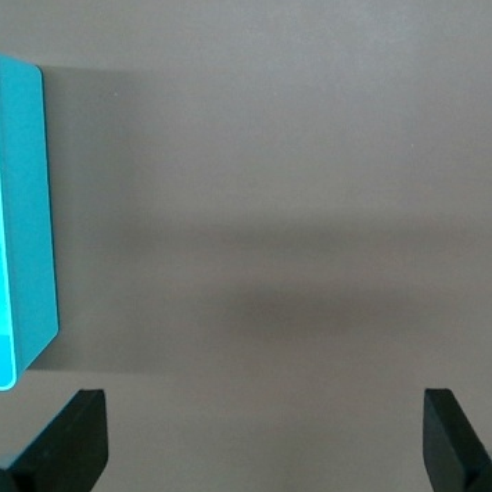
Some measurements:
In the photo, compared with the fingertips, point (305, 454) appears lower.
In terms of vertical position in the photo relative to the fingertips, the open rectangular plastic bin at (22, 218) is further up.
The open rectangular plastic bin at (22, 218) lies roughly 44 centimetres from the fingertips.
